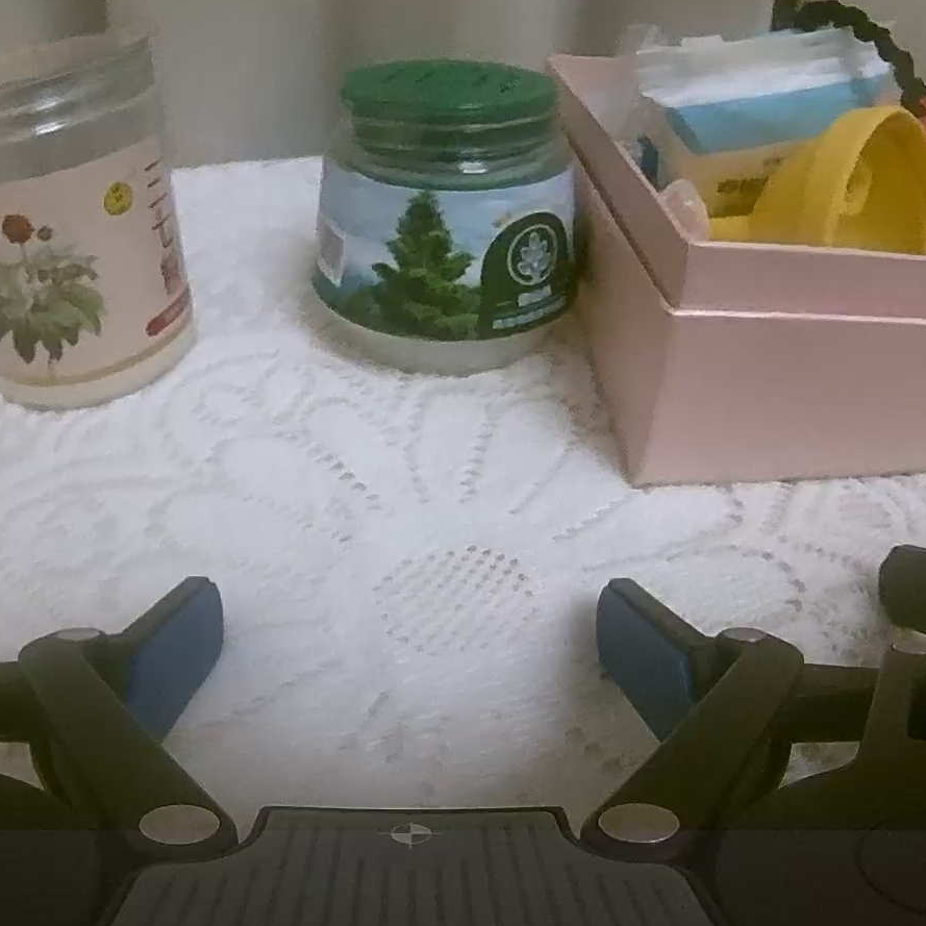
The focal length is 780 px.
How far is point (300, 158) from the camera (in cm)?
41.5
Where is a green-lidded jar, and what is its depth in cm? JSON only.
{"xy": [443, 265], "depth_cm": 21.1}
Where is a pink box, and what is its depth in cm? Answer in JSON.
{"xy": [737, 358], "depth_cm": 16.8}
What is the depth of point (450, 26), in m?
0.383
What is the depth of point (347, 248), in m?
0.223
